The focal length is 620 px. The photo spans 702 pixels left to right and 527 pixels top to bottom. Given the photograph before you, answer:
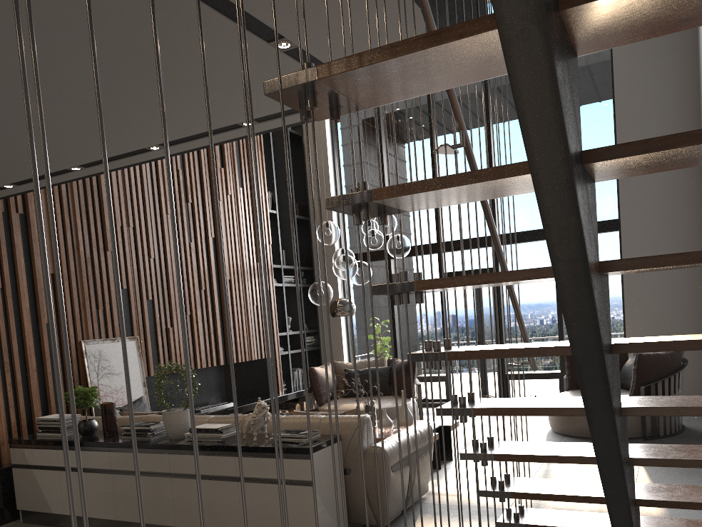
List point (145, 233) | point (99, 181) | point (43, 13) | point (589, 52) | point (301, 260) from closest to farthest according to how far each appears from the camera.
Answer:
point (589, 52), point (43, 13), point (99, 181), point (145, 233), point (301, 260)

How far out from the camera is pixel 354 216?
173 cm

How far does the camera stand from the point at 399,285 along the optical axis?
5.93 feet

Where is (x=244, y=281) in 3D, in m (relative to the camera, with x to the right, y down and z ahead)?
(-1.44, 0.25, 8.48)

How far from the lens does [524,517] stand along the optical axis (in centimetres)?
285

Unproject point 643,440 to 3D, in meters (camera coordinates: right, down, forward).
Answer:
(2.97, 1.78, 6.14)

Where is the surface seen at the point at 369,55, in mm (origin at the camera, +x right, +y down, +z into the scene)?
(37, -413, 1343)

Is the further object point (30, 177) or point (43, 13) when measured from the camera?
point (30, 177)

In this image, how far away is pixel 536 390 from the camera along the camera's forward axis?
9.00 m

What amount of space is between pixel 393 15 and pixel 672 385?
5296 millimetres

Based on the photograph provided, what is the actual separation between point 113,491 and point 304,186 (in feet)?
22.7

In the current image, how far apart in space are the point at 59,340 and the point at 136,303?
1044 mm

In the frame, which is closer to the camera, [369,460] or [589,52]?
[589,52]

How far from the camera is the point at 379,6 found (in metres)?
2.59

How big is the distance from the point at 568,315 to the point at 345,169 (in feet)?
30.5

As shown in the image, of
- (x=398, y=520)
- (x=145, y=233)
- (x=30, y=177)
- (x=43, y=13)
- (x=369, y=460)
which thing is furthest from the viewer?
(x=145, y=233)

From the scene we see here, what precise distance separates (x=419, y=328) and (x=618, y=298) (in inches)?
116

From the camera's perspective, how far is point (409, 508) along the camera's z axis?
447 centimetres

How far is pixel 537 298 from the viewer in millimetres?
9100

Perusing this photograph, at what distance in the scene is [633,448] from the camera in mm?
2287

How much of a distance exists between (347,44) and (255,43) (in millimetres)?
396

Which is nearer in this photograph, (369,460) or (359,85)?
(359,85)

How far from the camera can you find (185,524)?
4.08m
